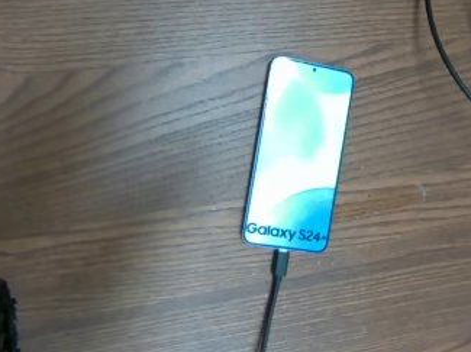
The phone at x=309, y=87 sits 317 millimetres from the gripper's fingertips.
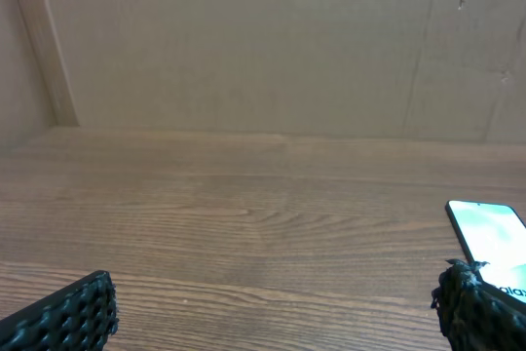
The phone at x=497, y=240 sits 342 millimetres from the gripper's fingertips.
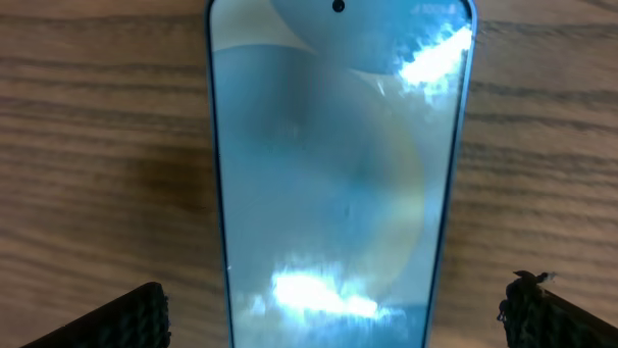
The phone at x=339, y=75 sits 67 millimetres from the gripper's fingertips.
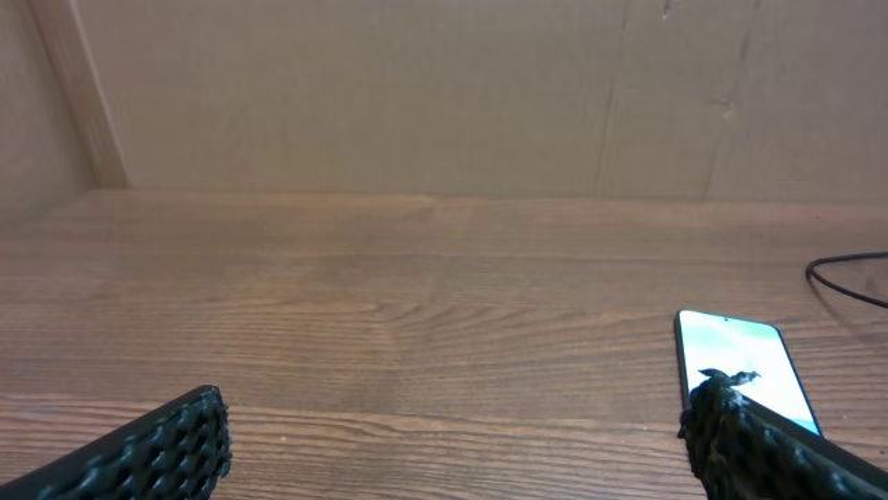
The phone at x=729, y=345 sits 335 millimetres from the gripper's fingertips.
